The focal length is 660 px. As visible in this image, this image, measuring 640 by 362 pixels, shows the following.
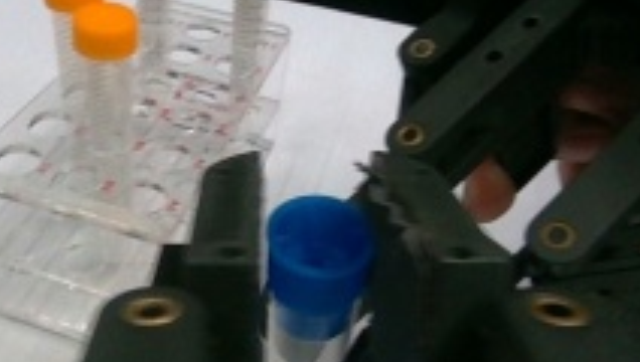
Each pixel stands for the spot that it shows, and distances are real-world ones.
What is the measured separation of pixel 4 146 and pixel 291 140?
0.577ft

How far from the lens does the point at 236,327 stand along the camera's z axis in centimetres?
7.7

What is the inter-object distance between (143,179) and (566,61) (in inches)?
5.52

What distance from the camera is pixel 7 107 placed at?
1.166 feet

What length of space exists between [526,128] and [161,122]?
145mm

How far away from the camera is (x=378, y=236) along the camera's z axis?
0.10 metres

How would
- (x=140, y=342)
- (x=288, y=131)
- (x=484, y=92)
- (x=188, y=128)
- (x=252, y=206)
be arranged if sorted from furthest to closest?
(x=288, y=131), (x=188, y=128), (x=484, y=92), (x=252, y=206), (x=140, y=342)

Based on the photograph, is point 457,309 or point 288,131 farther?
point 288,131

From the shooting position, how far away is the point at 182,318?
68 mm

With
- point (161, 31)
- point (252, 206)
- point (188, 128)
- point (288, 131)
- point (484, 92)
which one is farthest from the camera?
point (288, 131)

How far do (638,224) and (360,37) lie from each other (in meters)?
0.38

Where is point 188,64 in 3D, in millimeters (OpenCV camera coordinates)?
(-59, -52, 288)

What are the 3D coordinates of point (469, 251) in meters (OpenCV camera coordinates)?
(0.017, 0.008, 0.076)

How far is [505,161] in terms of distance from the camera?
0.513 feet

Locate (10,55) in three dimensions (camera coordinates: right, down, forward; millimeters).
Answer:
(-194, -79, 395)

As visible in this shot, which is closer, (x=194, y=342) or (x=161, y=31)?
(x=194, y=342)

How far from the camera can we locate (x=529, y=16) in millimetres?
143

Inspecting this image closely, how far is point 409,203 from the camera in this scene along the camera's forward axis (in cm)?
8.8

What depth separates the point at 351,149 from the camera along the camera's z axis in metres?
0.37

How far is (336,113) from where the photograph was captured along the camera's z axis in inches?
15.72

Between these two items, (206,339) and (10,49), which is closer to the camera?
(206,339)

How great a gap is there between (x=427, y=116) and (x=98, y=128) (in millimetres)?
139
